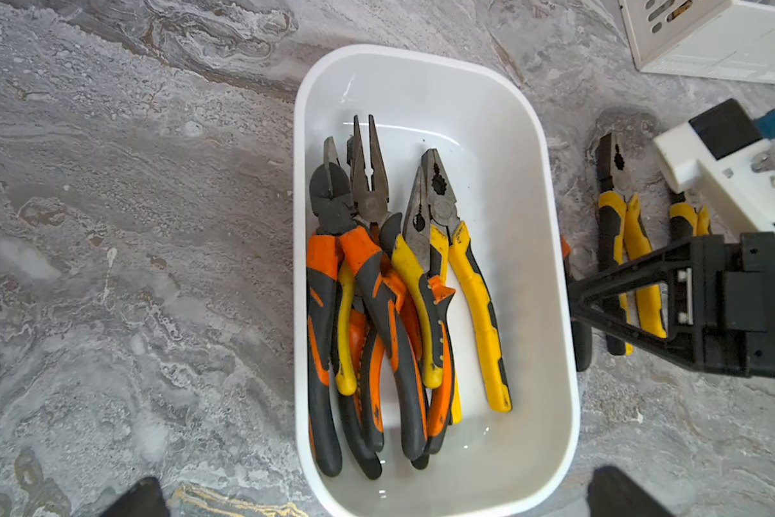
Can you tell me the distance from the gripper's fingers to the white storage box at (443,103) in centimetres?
24.9 cm.
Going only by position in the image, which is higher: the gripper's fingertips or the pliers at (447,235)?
The pliers at (447,235).
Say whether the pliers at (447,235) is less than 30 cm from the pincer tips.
Yes.
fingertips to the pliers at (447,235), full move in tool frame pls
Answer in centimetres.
4.6 cm to the right, then 4.0 cm down, then 20.1 cm forward.
